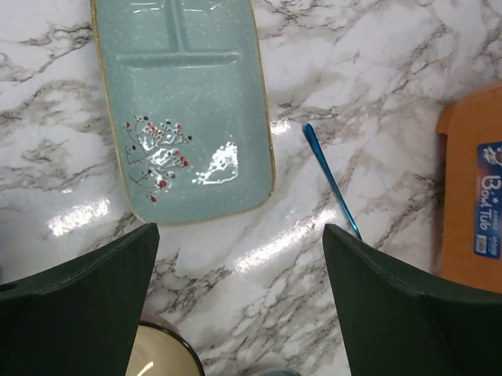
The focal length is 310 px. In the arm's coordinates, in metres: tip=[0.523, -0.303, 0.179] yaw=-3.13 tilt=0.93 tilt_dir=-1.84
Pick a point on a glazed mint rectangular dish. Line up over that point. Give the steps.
Glazed mint rectangular dish: at (180, 62)
Going straight down, the gripper lands at: (194, 213)
Error right in the picture ~ -0.012 m
Error up in the picture ~ 0.135 m
Picture right, in the arm's axes = (cos(yaw), sin(yaw)) = (cos(-3.13), sin(-3.13)) = (-1.000, -0.012)
Picture up, in the arm's axes = (-sin(yaw), cos(yaw)) = (0.012, -1.000)
Move = error right * picture right + error up * picture up = -0.012 * (-1.000, -0.012) + 0.135 * (0.012, -1.000) = (0.014, -0.135) m
Goal = tip + move = (0.523, -0.303) + (0.014, -0.135) = (0.537, -0.438) m
Length of the move = sqrt(0.014**2 + (-0.135)**2) = 0.136 m
Lined up already (within 0.02 m)? 0.136 >= 0.02, so no
